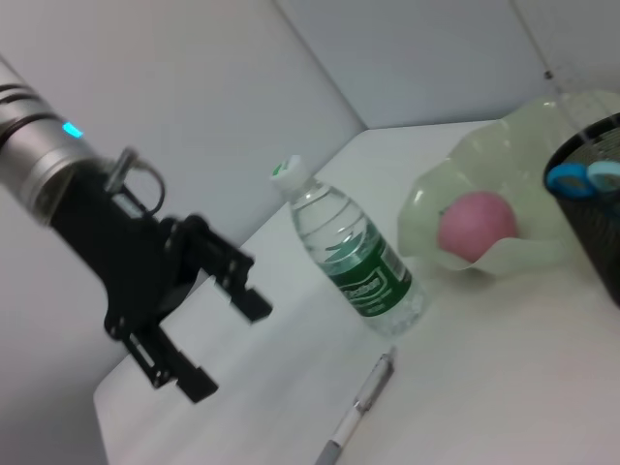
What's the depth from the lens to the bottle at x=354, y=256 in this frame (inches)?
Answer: ~18.9 inches.
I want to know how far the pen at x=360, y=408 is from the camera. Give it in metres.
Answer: ~0.462 metres.
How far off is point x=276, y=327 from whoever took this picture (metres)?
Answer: ~0.665 metres.
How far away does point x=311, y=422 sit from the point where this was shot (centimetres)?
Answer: ~49.8 centimetres.
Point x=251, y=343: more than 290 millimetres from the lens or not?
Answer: Yes.
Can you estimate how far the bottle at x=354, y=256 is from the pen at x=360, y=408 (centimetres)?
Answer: ~12.0 centimetres.
